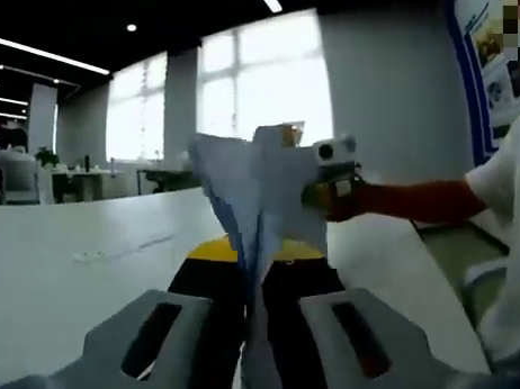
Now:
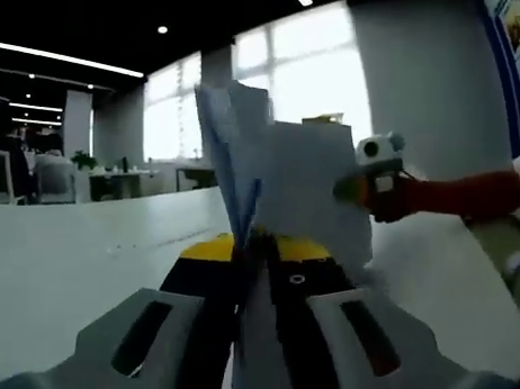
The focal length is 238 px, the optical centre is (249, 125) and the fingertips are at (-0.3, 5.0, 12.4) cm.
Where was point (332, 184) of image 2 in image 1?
[300, 191]
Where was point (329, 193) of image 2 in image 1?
[297, 199]
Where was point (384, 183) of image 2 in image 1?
[342, 187]
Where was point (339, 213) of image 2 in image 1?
[305, 216]
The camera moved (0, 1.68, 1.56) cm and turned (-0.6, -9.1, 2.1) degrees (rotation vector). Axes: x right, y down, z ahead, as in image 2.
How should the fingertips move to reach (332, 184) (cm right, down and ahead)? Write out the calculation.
Match in image 1: (300, 191)
Lens distortion: too large to triangulate
Depth ~ 26.4 cm
Right of the camera ~ 9.8 cm
Down from the camera ~ 7.1 cm
Offset = (right, down, depth) - fingertips = (9.8, 7.1, 26.4) - (-0.3, 5.0, 12.4) = (10.1, 2.1, 14.0) cm
Between the fingers? no
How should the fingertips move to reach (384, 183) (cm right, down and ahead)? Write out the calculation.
Match in image 1: (342, 187)
Lens distortion: too large to triangulate
Depth ~ 28.2 cm
Right of the camera ~ 18.4 cm
Down from the camera ~ 8.0 cm
Offset = (right, down, depth) - fingertips = (18.4, 8.0, 28.2) - (-0.3, 5.0, 12.4) = (18.7, 3.0, 15.8) cm
Between the fingers? no
